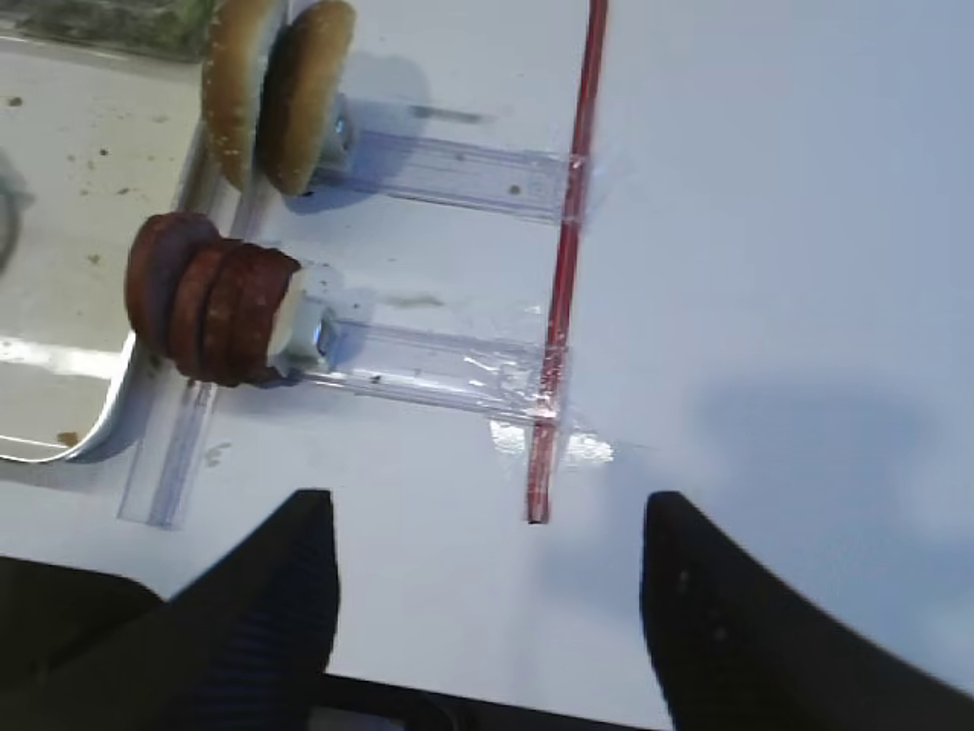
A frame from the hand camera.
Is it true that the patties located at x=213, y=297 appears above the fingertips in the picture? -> Yes
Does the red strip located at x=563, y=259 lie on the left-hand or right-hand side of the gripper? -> Right
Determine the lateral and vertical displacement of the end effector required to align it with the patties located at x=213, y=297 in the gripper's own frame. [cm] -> Left: 11.4 cm and down: 2.3 cm
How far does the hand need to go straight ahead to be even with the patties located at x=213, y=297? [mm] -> 198 mm
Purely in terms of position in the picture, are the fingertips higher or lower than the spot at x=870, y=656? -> Higher
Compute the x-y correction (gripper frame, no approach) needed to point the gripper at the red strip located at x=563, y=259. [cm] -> Right: 4.0 cm and down: 2.7 cm
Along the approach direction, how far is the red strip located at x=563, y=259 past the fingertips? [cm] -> 27.5 cm
